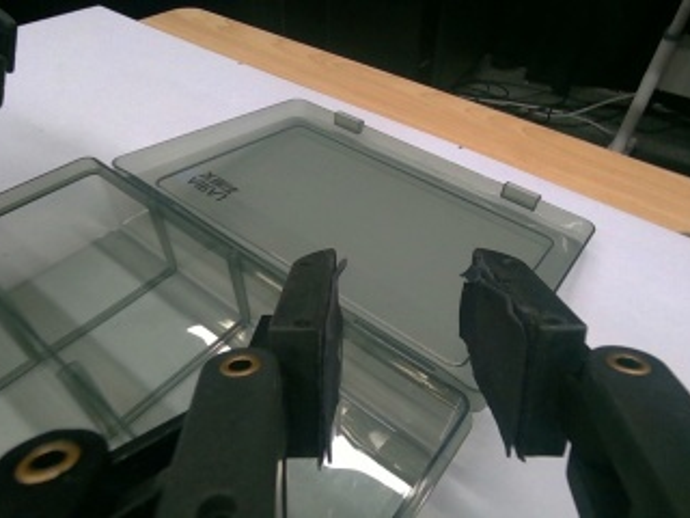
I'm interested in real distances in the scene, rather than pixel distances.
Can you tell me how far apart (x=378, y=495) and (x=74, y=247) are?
0.598 feet

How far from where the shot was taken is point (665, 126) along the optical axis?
1617 millimetres

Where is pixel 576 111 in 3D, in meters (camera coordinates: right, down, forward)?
(0.841, -0.536, 1.659)

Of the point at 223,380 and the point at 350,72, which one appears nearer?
the point at 223,380

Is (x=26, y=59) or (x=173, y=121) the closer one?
(x=173, y=121)

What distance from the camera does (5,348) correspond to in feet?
0.622

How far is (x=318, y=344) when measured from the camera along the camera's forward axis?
71 mm

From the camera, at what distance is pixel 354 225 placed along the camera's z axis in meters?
0.245

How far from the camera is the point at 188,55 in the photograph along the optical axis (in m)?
0.392

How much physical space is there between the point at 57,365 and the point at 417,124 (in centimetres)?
28.3

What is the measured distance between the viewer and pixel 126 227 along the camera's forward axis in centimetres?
23.8

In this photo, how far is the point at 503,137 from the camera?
13.71 inches

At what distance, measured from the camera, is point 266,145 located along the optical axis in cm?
29.2

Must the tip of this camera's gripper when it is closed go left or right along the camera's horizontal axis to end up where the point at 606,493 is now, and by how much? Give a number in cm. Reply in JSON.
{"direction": "right", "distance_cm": 2.2}

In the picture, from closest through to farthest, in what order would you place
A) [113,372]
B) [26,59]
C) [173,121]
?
[113,372]
[173,121]
[26,59]

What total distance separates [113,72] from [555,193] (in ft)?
1.098

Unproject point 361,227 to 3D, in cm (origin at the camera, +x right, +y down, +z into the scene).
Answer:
(0.9, -1.6, 24.3)

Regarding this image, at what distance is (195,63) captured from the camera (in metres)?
0.381

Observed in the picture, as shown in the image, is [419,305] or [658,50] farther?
[658,50]

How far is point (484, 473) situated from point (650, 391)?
0.370 feet

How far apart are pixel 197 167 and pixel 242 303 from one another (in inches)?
4.56

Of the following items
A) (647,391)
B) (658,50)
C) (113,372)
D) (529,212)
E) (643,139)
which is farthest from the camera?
(643,139)

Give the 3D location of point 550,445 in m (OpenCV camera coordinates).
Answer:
(0.033, 0.030, 0.073)

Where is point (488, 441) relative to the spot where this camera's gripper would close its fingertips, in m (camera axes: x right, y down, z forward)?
(0.038, 0.059, 0.054)

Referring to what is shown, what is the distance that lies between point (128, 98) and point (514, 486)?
0.340 m

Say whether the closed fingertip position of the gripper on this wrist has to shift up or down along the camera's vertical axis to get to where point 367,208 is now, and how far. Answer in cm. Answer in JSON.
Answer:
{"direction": "up", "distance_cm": 3.4}

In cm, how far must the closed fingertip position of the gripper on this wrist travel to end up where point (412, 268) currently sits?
11.4
